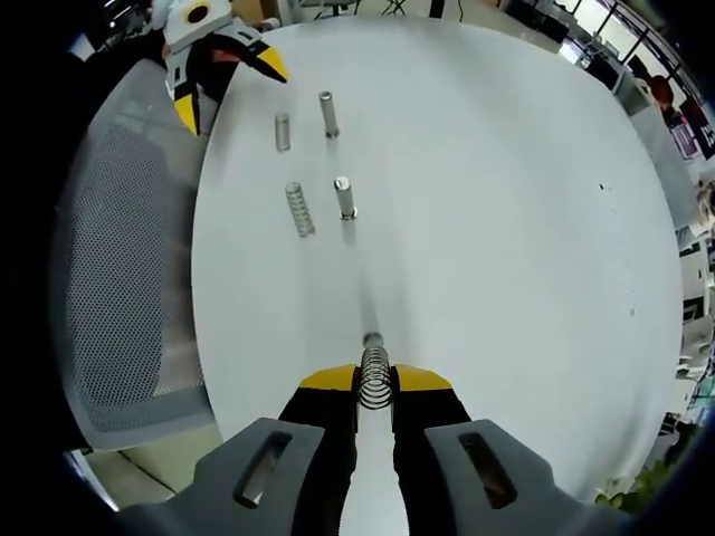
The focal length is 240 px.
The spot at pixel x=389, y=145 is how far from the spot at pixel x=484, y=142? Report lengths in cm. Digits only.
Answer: 11.8
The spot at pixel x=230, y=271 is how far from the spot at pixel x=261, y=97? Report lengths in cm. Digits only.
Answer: 24.5
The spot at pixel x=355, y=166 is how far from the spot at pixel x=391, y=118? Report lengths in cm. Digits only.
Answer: 8.1
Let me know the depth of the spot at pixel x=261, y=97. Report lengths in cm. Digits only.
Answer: 24.7
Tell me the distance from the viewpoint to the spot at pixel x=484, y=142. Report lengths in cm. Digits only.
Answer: 23.1
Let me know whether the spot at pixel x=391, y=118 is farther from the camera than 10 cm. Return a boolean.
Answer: True
